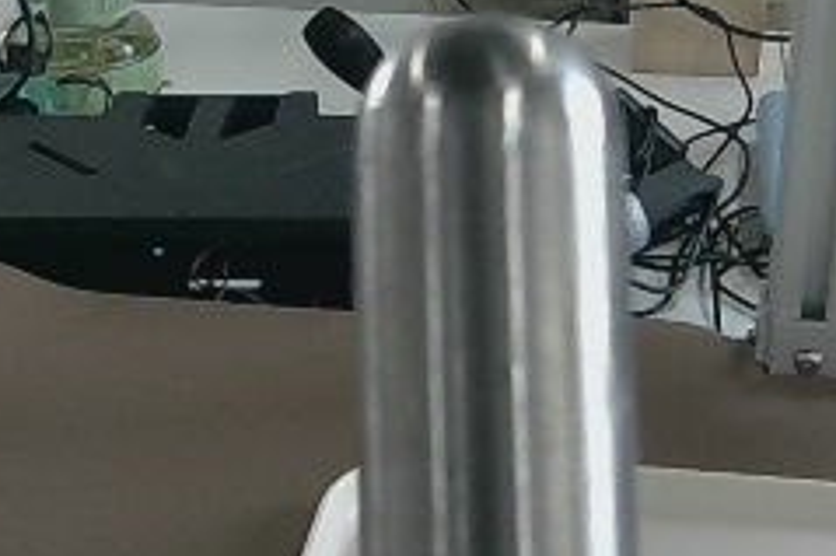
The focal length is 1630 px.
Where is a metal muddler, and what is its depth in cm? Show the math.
Position in the image: (487, 246)
Edge pixels: (361, 493), (630, 488)
Size in the image = sqrt((630 - 361)**2 + (493 - 488)**2) = 269 px
Actual size ~ 1.7 cm
Depth = focal length * actual size / size in the image = 1630 * 1.7 / 269 = 10.3 cm
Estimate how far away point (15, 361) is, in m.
0.600
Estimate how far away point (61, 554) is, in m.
0.494
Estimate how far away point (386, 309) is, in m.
0.103
